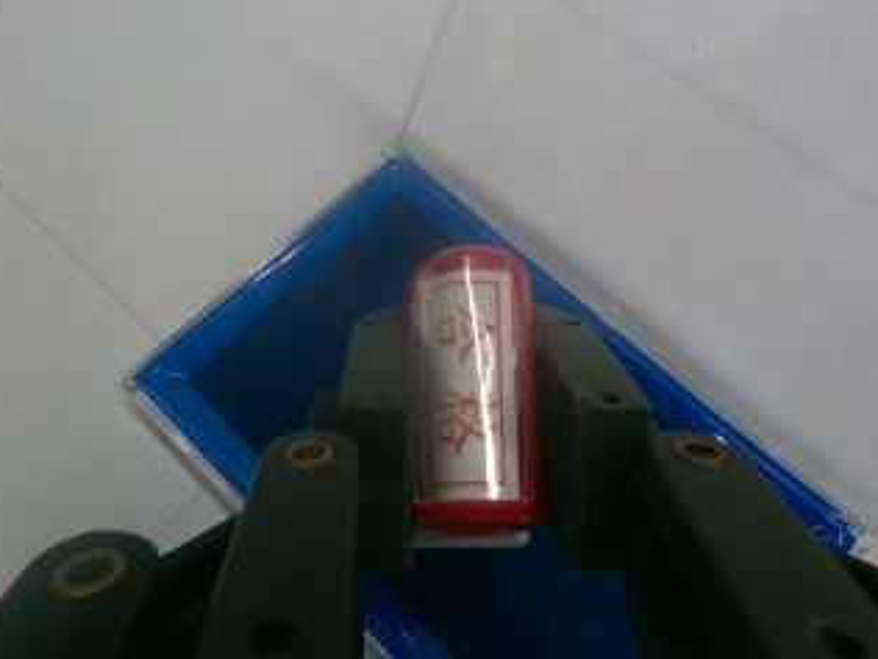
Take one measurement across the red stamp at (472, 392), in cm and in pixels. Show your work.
True size ≈ 4.5 cm
Edges: (467, 245), (478, 534)
Apparent size = √((478 - 467)² + (534 - 245)²) = 289 px
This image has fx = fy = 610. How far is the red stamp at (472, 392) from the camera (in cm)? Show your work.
Distance = focal length × true size / apparent size = 610 × 4.5 / 289 = 9.5 cm
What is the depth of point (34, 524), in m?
0.130
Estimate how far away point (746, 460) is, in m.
0.070
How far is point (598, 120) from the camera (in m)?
0.181
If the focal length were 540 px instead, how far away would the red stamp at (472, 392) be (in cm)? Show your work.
Distance = focal length × true size / apparent size = 540 × 4.5 / 289 = 8.4 cm
